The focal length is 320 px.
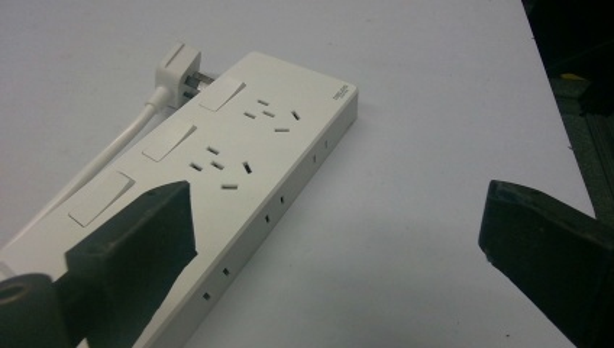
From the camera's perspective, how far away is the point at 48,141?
0.21 m

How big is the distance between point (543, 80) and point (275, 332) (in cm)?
24.6

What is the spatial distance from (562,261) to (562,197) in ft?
0.42

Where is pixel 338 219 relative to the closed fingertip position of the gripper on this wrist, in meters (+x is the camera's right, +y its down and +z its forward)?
(0.008, 0.018, 0.054)

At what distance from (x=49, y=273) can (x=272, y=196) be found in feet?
0.32

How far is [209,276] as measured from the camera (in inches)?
5.07

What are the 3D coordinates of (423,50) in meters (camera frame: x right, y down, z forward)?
(0.095, -0.100, 0.254)

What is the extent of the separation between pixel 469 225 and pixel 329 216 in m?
0.07

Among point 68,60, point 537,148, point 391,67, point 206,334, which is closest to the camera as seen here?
point 206,334

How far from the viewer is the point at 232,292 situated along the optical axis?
14.6cm

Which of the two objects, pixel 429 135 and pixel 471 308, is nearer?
pixel 471 308

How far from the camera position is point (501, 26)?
270 mm

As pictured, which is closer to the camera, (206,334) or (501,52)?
(206,334)

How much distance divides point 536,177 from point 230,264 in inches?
6.75

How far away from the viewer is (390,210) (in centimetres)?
16.8

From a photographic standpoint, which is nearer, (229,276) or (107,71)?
(229,276)

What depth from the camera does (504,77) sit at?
0.751 ft

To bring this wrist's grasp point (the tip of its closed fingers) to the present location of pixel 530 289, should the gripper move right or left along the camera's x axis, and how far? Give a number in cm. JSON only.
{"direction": "right", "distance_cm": 4.6}

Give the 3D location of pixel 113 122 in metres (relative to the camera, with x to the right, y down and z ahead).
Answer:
(-0.136, -0.036, 0.221)

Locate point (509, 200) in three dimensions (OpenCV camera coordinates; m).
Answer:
(0.051, 0.007, 0.079)

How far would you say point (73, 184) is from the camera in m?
0.17

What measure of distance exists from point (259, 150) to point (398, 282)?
0.308 ft

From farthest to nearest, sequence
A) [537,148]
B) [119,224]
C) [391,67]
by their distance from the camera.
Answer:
[391,67] > [537,148] > [119,224]

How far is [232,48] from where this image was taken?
0.27 meters

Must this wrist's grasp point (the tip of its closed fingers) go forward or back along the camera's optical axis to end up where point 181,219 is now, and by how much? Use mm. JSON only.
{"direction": "back", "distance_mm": 28}

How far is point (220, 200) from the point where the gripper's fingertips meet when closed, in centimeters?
6.1

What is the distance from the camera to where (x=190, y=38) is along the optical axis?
0.928 ft
